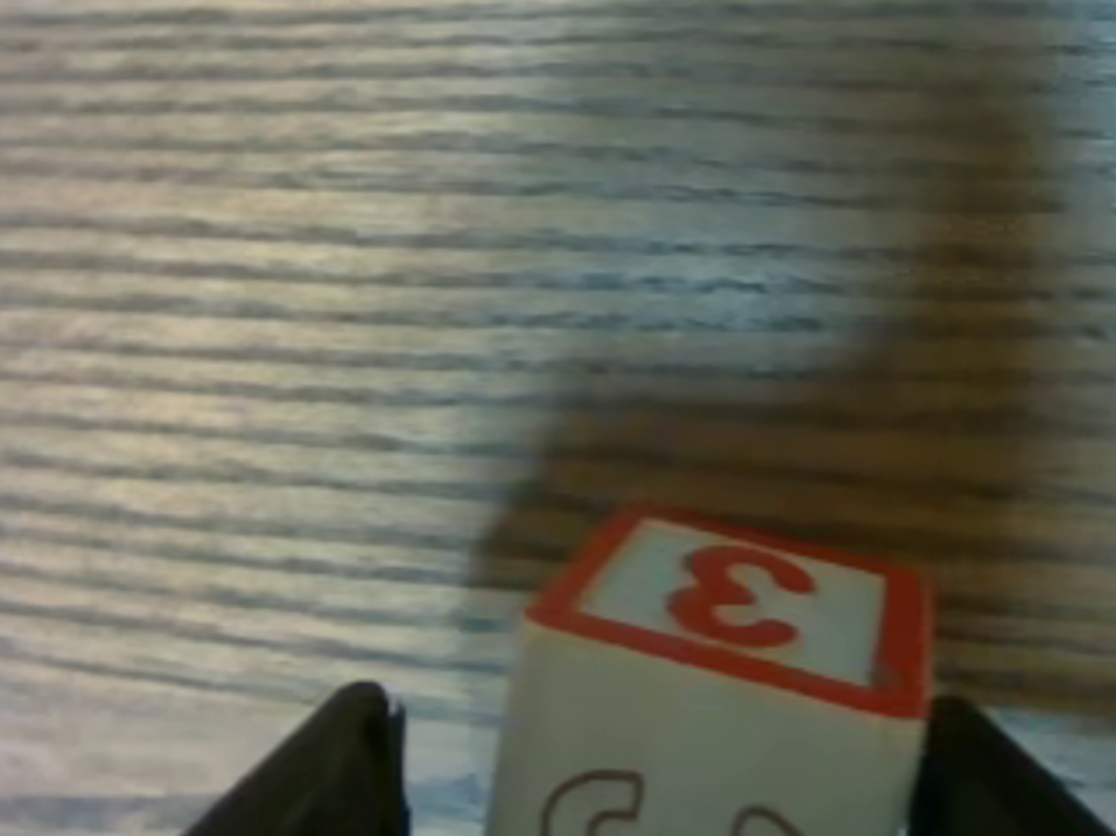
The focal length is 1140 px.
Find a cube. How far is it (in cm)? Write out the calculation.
Pixel: (711, 736)
Endpoints: (505, 730), (906, 794)
Span in the image = sqrt((906 - 505)**2 + (794 - 730)**2) = 406 px
Actual span ~ 2.9 cm
Distance = focal length * actual span / span in the image = 1140 * 2.9 / 406 = 8.1 cm
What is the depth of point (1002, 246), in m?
0.102
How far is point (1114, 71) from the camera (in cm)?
9.8
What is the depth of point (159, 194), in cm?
11.8
